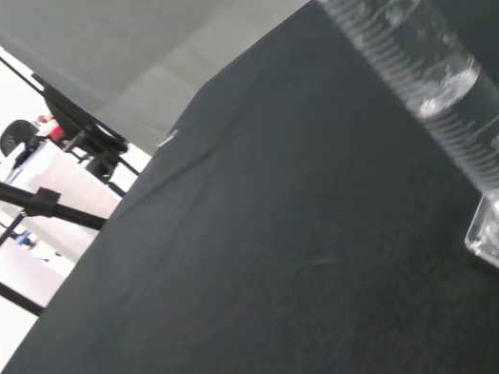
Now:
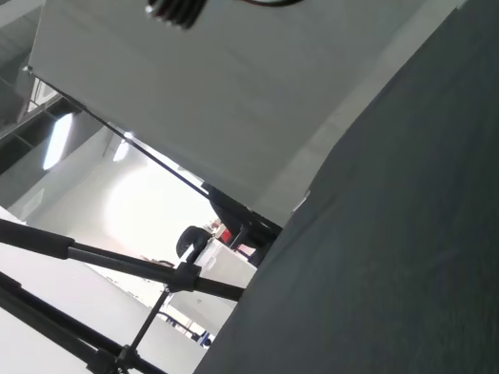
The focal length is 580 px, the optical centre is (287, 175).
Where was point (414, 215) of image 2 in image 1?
[296, 210]
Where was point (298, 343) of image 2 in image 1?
[183, 298]
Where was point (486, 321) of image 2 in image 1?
[354, 325]
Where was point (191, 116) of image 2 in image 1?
[37, 9]
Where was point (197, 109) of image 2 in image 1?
[45, 3]
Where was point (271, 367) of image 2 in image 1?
[155, 315]
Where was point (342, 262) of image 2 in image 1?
[224, 230]
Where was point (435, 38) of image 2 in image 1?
[313, 11]
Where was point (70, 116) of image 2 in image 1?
out of view
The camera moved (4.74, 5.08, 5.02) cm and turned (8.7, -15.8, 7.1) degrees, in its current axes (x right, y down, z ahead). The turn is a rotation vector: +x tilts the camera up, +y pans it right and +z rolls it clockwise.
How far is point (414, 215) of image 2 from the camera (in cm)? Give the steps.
In image 1: (296, 210)
Lens distortion: small
Corrected for the turn = (296, 210) rotated by (-8.7, 15.8, -7.1) degrees = (473, 292)
Shift in y = 292 - 215 = 77 px
Pixels from centre = 292 - 175 = 117 px
Depth = (focal length * move down - pixels from centre * move ahead) / shift = (580 * 5.08 - 117 * 5.02) / 77 = (2946.4 - 587.34) / 77 = 2359.06 / 77 = 30.6 cm
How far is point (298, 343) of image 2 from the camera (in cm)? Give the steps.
In image 1: (183, 298)
Lens distortion: small
Corrected for the turn = (183, 298) rotated by (-8.7, 15.8, -7.1) degrees = (365, 395)
Shift in x = 365 - 298 = 67 px
Pixels from centre = 365 - 287 = 78 px
Depth = (focal length * move right - pixels from centre * move ahead) / shift = (580 * 4.74 - 78 * 5.02) / 67 = (2749.2 - 391.56) / 67 = 2357.64 / 67 = 35.2 cm
